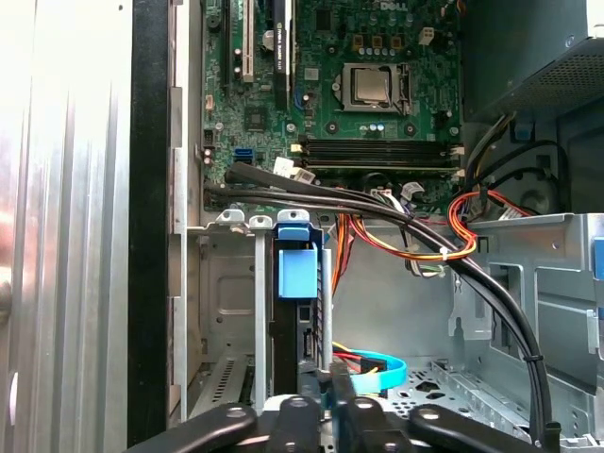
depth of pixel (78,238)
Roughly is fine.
35 cm
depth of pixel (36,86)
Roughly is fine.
35 cm
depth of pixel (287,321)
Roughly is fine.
21 cm
